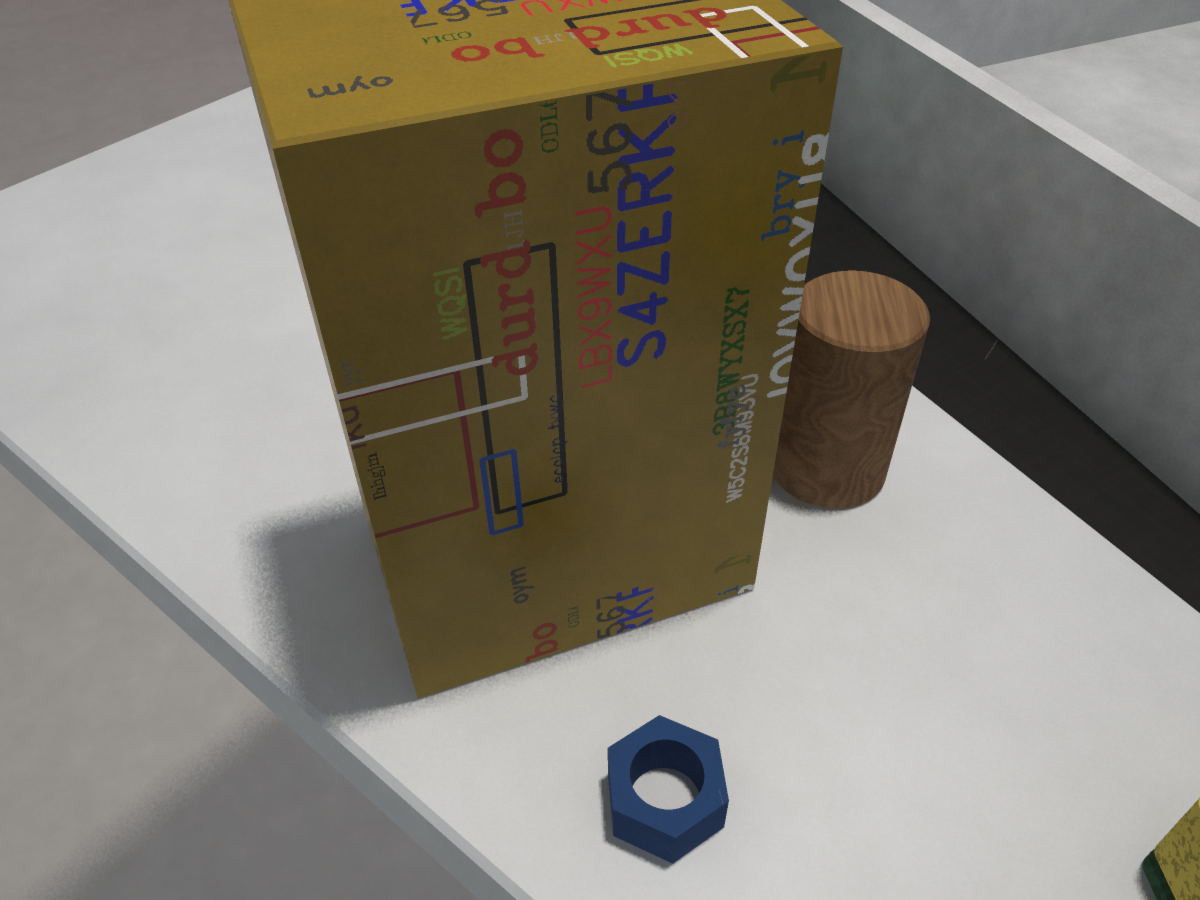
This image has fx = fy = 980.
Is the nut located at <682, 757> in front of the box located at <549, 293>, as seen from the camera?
No
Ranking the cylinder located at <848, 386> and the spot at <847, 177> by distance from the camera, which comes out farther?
spot at <847, 177>
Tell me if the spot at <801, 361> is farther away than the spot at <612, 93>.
Yes
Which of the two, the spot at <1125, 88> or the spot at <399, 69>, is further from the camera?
spot at <1125, 88>
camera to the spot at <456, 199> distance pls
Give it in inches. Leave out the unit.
6.3
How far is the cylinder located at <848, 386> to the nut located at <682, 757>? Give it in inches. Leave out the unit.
4.1
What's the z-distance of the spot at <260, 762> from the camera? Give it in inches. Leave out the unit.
48.0
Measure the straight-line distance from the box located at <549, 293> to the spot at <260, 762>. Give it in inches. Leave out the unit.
47.0
